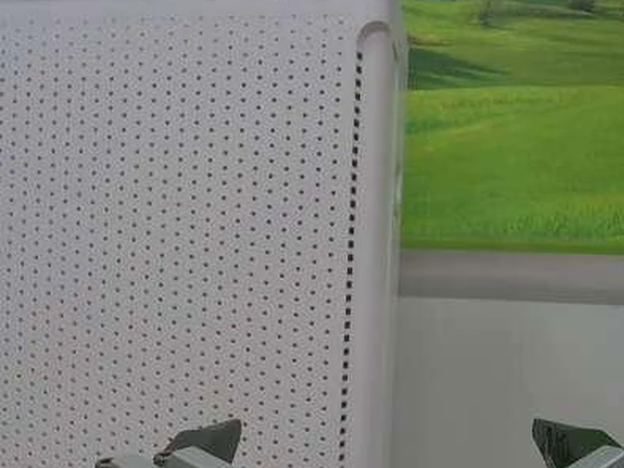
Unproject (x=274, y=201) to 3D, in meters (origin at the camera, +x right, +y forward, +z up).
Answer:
(-0.038, 0.656, 0.032)

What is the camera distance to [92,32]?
715 mm

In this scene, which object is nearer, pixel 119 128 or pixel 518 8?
pixel 119 128

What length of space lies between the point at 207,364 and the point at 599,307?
68.7cm

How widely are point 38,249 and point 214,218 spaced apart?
209 millimetres

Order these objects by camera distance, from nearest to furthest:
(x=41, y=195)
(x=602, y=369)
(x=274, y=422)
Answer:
(x=274, y=422) → (x=41, y=195) → (x=602, y=369)

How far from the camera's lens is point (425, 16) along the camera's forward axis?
1.109 metres

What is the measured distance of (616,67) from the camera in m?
1.028

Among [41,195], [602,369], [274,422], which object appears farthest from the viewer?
[602,369]

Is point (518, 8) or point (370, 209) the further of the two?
point (518, 8)

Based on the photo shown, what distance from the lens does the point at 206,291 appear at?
667mm

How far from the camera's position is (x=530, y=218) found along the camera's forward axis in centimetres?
104.4

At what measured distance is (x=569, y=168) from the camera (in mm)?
1035

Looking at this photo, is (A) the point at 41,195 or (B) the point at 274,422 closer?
(B) the point at 274,422

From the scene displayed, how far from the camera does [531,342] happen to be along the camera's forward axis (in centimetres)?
103.1

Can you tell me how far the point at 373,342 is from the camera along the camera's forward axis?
648 millimetres

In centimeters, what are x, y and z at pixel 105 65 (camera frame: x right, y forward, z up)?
(-22.3, 71.0, 18.1)

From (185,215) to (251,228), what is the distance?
75mm

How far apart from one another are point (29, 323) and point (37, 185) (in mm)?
154

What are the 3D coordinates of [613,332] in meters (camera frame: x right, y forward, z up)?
(0.505, 1.000, -0.165)

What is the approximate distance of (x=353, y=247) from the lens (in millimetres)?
642

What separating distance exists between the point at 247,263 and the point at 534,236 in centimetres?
58.8

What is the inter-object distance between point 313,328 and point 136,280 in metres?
0.202
